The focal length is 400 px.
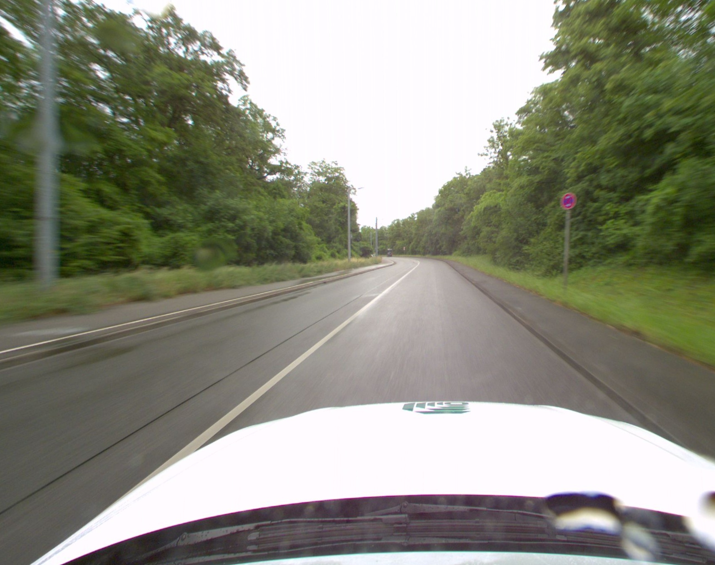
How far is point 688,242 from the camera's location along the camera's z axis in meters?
9.53

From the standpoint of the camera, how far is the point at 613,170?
15.1 metres

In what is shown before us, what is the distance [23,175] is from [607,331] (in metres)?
18.2

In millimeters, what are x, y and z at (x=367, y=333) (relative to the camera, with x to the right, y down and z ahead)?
(268, 929, 7757)

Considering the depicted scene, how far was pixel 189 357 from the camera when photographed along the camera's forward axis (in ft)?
22.1

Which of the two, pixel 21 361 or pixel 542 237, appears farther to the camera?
pixel 542 237

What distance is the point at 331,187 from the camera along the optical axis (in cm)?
7088

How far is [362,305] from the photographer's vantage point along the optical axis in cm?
1203

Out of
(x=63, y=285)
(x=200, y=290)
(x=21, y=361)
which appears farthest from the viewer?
(x=200, y=290)

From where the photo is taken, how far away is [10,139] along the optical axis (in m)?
16.4

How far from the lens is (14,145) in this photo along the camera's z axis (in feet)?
52.6

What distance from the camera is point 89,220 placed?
52.5 ft

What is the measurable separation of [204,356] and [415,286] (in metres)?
11.9

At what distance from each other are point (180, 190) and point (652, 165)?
25466 millimetres

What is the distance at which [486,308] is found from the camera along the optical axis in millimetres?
10121

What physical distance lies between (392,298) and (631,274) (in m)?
7.85

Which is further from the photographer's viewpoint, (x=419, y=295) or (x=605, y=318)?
(x=419, y=295)

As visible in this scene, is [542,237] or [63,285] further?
[542,237]

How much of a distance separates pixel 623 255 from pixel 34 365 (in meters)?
16.4

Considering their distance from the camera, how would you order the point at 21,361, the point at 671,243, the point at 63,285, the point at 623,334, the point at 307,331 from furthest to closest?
the point at 63,285
the point at 671,243
the point at 307,331
the point at 21,361
the point at 623,334

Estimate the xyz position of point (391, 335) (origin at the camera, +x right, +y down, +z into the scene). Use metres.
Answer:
(0.69, 0.95, 7.56)

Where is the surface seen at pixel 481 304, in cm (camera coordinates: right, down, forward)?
(356, 62, 1104)

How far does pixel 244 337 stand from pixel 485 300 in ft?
22.8
